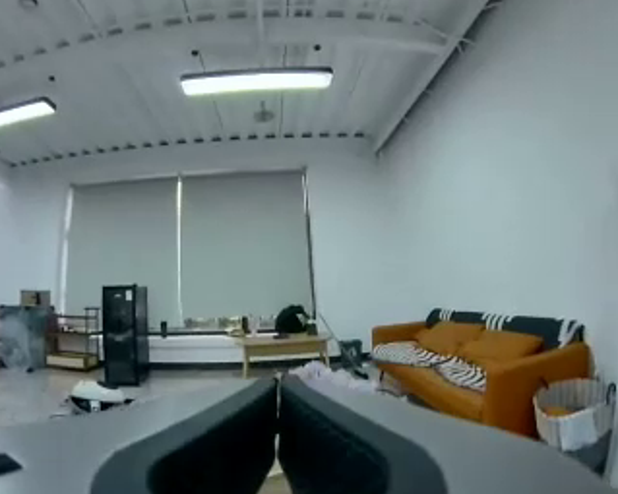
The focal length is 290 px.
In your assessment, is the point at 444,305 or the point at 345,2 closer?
the point at 345,2

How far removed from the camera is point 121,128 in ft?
9.46

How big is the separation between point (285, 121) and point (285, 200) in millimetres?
1002

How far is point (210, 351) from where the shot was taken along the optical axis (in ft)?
10.76

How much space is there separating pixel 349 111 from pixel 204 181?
6.677 ft

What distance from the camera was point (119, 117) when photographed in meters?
2.65

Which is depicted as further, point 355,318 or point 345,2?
point 355,318

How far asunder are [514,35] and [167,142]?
369.6 centimetres

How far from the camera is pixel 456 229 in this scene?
237.7 centimetres

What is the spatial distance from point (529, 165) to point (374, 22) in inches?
58.17

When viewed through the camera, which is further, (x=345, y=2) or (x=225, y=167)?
(x=225, y=167)

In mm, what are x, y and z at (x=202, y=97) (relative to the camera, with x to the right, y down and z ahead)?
(-1054, -1506, 2626)

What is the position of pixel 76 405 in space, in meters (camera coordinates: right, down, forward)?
(-1.667, 1.186, 1.615)

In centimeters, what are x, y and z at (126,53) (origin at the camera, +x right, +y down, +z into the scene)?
(-130.7, -142.3, 165.7)

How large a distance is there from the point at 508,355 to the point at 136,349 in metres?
3.14

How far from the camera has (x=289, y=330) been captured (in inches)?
130.87

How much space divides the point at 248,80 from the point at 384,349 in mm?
2441

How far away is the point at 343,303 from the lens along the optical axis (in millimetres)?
3549

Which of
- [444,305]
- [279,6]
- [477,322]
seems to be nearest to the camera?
[279,6]

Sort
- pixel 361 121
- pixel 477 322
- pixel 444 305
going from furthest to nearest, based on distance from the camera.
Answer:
pixel 361 121 → pixel 444 305 → pixel 477 322

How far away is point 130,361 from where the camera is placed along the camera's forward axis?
8.504 ft

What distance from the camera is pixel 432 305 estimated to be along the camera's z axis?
2.76 m

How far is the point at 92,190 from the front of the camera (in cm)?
341.2
